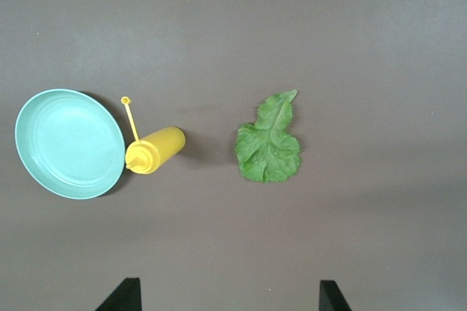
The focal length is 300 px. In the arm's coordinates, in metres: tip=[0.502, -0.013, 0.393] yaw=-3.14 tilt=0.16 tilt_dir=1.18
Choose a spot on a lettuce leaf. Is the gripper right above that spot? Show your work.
Lettuce leaf: pixel (269, 144)
Going straight down, the gripper lands at: (258, 153)
Gap right in the picture ≈ 0.019 m
Gap up in the picture ≈ 0.017 m
Picture right, in the arm's axes = (cos(yaw), sin(yaw)) = (cos(-3.14), sin(-3.14)) = (-1.000, -0.002)
Picture up, in the arm's axes = (-sin(yaw), cos(yaw)) = (0.002, -1.000)
Move = gap right × picture right + gap up × picture up = 0.019 × (-1.000, -0.002) + 0.017 × (0.002, -1.000) = (-0.019, -0.017) m
Target = tip + move = (0.502, -0.013) + (-0.019, -0.017) = (0.483, -0.030) m
Length of the move = √((-0.019)² + (-0.017)²) = 0.025 m
Lined up (within 0.02 m)? 0.025 ≥ 0.02, so no
